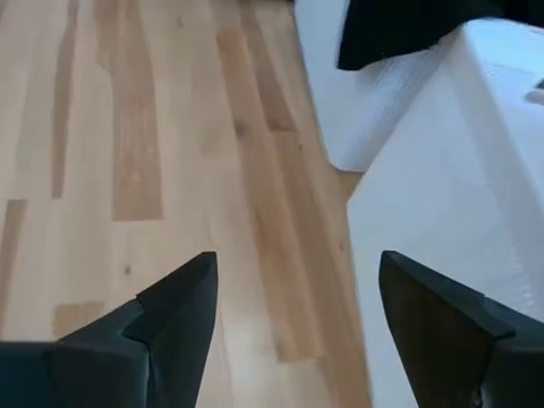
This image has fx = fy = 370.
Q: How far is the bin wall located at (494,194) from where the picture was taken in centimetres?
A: approx. 21.1 cm
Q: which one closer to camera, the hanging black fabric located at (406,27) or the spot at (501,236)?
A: the spot at (501,236)
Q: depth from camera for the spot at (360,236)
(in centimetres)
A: approx. 37.7 cm
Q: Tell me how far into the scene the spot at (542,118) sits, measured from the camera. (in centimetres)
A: approx. 34.1 cm
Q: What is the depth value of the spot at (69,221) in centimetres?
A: approx. 32.7 cm
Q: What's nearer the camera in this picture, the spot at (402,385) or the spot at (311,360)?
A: the spot at (402,385)
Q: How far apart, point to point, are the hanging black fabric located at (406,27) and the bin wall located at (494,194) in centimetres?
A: approx. 14.3 cm
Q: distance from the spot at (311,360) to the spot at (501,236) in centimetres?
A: approx. 19.7 cm
